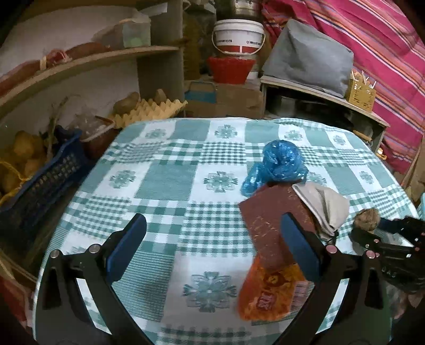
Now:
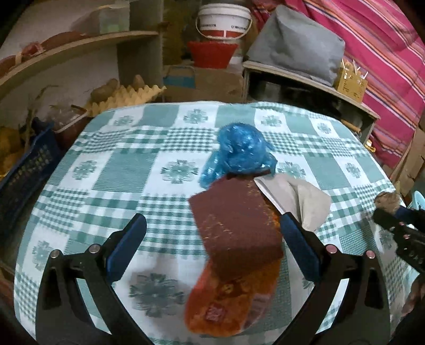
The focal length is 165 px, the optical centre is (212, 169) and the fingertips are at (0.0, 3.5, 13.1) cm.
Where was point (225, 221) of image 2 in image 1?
[271, 221]
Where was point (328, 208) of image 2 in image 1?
[347, 210]
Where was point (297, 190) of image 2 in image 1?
[324, 194]
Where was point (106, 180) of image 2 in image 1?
[148, 188]
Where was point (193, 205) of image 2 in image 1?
[242, 210]
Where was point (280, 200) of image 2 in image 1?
[312, 203]
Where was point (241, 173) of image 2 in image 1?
[282, 181]
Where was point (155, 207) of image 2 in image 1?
[203, 213]
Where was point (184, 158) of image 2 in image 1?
[222, 170]
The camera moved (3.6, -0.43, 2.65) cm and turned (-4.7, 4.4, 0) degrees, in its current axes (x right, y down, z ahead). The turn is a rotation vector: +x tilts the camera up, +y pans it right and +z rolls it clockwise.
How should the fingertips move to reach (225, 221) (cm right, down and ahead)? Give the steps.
In image 1: (271, 221)
Lens distortion: too large to triangulate
Depth ≈ 13.0 cm
Right of the camera ≈ 1.1 cm
Down from the camera ≈ 4.3 cm
Offset = (right, down, depth) − fingertips = (1.1, 4.3, 13.0) − (0.0, 3.5, 13.1) = (1.1, 0.8, -0.1) cm
Would closing now pinch that exact spot? yes
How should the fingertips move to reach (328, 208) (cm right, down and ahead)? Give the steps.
In image 1: (347, 210)
Lens distortion: too large to triangulate
Depth ≈ 15.5 cm
Right of the camera ≈ 13.7 cm
Down from the camera ≈ 4.7 cm
Offset = (right, down, depth) − fingertips = (13.7, 4.7, 15.5) − (0.0, 3.5, 13.1) = (13.7, 1.2, 2.4) cm
Would closing now pinch that exact spot? no
